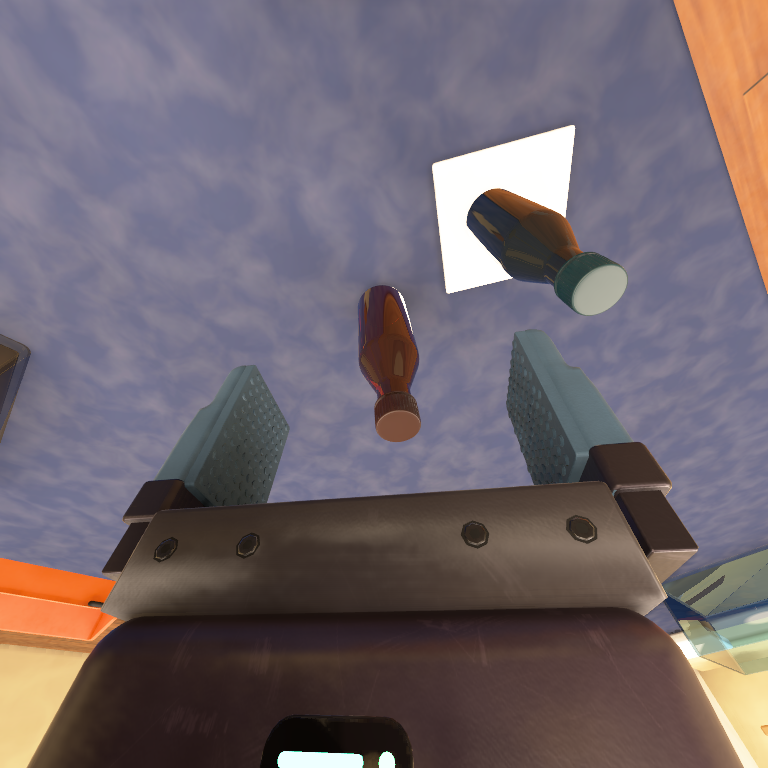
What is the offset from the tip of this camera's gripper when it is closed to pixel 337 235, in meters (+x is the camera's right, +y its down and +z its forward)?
(-0.049, -0.154, 0.207)

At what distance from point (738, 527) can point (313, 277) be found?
117.8 centimetres

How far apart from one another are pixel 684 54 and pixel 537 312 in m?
0.237

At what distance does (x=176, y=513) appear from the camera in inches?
2.83

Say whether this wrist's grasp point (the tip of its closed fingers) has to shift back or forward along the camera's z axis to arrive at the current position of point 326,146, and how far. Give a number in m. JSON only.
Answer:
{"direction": "forward", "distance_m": 0.161}

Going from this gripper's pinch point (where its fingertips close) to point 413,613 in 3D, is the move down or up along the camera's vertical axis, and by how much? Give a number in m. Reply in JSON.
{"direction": "down", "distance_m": 0.036}

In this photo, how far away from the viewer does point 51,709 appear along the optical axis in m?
2.931

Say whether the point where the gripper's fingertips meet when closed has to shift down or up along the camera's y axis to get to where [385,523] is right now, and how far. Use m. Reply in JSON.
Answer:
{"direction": "down", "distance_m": 0.026}

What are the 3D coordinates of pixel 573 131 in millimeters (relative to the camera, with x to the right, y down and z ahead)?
(170, -226, 293)

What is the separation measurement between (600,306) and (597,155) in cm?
22.4

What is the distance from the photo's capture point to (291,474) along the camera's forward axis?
57.4 cm

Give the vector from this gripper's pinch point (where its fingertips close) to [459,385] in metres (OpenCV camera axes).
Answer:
(0.108, 0.001, 0.343)

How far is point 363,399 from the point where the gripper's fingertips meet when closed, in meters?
0.349

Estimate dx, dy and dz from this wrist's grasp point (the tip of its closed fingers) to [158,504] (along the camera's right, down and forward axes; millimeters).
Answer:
(-57, 29, -50)

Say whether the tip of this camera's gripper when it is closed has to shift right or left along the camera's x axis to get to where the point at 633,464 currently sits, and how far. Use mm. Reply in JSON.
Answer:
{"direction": "right", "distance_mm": 51}

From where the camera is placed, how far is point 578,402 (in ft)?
0.275

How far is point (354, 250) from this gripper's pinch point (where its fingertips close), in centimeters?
26.2

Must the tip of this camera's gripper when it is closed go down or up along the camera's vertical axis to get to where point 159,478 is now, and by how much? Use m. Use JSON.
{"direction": "down", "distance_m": 0.025}

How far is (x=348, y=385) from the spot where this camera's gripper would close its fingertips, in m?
0.333

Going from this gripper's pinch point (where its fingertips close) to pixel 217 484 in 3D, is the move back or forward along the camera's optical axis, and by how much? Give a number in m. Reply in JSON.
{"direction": "back", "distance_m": 0.035}
